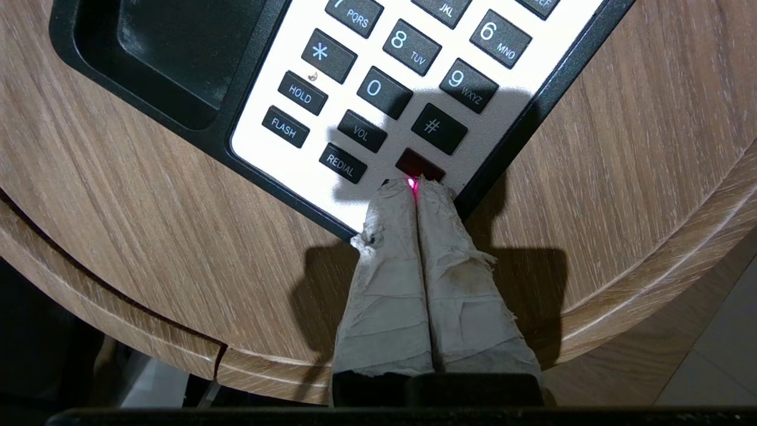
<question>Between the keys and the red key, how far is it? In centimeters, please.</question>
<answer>About 2.6 cm</answer>
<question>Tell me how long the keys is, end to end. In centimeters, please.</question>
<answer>About 1.5 cm</answer>
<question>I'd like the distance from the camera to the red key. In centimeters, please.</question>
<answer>About 12.2 cm</answer>
